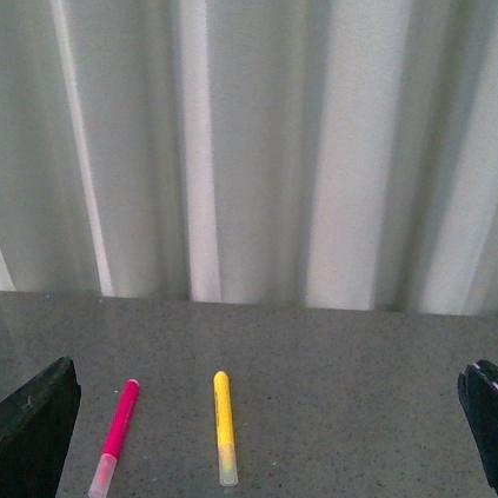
[request] Please state the horizontal and vertical adjustment that aligns the gripper's axis with the pink pen at [112, 450].
[reply] 11.0 centimetres to the left, 28.5 centimetres down
[request] What is the projected distance from the fingertips to the pink pen at [112, 450] along the approach direction?
[reply] 20.8 centimetres
